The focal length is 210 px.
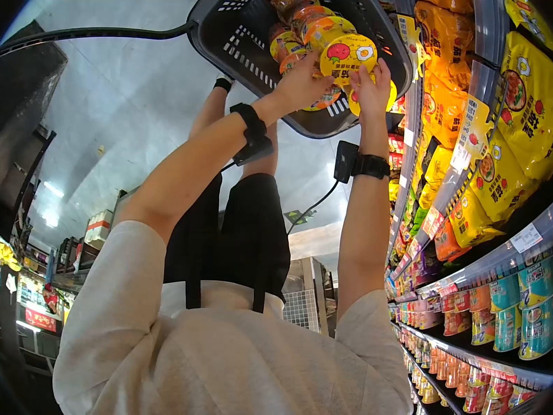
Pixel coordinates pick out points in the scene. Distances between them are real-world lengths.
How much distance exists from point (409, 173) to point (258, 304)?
0.862 m

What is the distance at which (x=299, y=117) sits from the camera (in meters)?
0.635

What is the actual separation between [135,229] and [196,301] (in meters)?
0.242

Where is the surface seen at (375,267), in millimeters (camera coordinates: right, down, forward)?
(153, 93, 293)

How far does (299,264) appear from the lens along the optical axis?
3.524 meters

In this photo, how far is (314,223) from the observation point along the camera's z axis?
226.0 centimetres

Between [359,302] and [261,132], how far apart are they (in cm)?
28.4

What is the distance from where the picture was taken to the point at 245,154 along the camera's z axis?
330 millimetres

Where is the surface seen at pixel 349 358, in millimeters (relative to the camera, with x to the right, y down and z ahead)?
(93, 193, 209)

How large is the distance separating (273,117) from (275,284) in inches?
14.82

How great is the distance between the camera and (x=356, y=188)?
0.351 m

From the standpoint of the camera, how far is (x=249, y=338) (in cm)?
22.0

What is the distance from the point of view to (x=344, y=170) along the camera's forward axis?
1.115 ft

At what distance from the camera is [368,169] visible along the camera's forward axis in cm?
32.9

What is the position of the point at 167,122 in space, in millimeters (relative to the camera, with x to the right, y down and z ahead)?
(-583, -454, 958)

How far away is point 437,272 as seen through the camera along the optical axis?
35.55 inches
